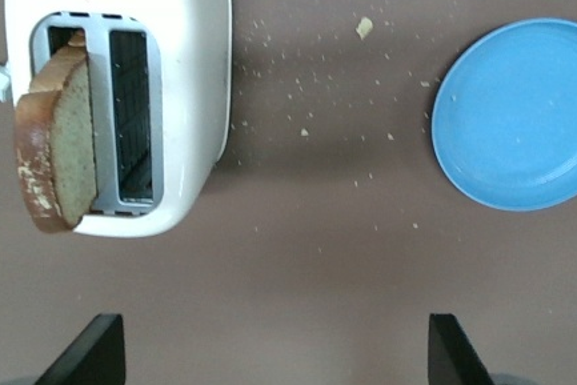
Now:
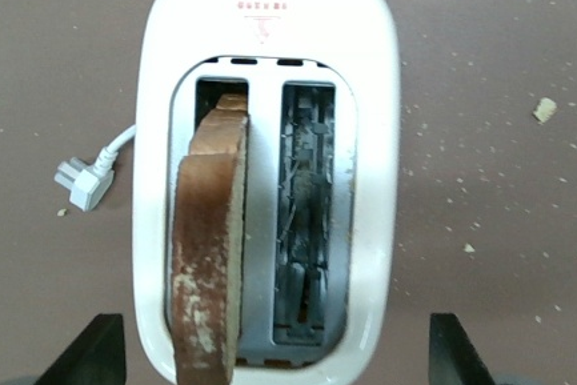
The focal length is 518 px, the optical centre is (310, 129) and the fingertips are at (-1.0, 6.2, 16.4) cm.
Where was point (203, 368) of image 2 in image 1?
[47, 217]
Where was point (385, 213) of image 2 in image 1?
[187, 120]
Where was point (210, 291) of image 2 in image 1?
[41, 175]
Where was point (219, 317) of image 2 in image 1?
[49, 190]
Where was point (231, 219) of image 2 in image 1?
[54, 133]
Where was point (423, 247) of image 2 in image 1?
[270, 131]
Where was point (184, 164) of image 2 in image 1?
[20, 101]
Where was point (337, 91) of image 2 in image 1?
[147, 36]
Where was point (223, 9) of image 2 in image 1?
out of view
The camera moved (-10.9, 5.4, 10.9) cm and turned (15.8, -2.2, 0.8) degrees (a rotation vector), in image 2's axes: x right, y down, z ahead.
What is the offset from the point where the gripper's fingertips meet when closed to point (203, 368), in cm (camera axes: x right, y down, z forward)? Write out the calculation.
Same point in image 1: (47, 217)
Lens distortion: small
Corrected for the turn = (47, 217) rotated by (-15.8, 2.2, -0.8) degrees = (51, 376)
Parallax in x = 51 - 203 = -152 px
Pixels from centre = 51 - 310 = -259 px
Depth = (focal length * move right - pixels from centre * move ahead) / parallax = (518 * (-10.9) - (-259) * 10.9) / (-152) = (-5646.2 - (-2823.1)) / (-152) = -2823.1 / (-152) = 18.6 cm
Right of the camera = (x - centre x) * depth / focal length = (203 - 310) * 18.6 / 518 = -3.8 cm
Down from the camera = (y - centre y) * depth / focal length = (368 - 129) * 18.6 / 518 = 8.6 cm
Offset = (right, down, depth) - fingertips = (-3.8, 8.6, 18.6) - (-1.0, 6.2, 16.4) = (-2.8, 2.4, 2.2) cm
Would closing now pinch that exact spot? no
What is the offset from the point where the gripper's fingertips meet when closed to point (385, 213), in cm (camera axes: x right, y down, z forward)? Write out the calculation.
Same point in image 1: (187, 120)
Lens distortion: small
Corrected for the turn = (187, 120) rotated by (-15.8, 2.2, -0.8) degrees = (205, 267)
Parallax in x = 205 - 385 = -180 px
Pixels from centre = 205 - 310 = -105 px
Depth = (focal length * move right - pixels from centre * move ahead) / parallax = (518 * (-10.9) - (-105) * 10.9) / (-180) = (-5646.2 - (-1144.5)) / (-180) = -4501.7 / (-180) = 25.0 cm
Right of the camera = (x - centre x) * depth / focal length = (385 - 310) * 25.0 / 518 = 3.6 cm
Down from the camera = (y - centre y) * depth / focal length = (213 - 129) * 25.0 / 518 = 4.1 cm
Offset = (right, down, depth) - fingertips = (3.6, 4.1, 25.0) - (-1.0, 6.2, 16.4) = (4.6, -2.1, 8.6) cm
Would closing now pinch that exact spot? no
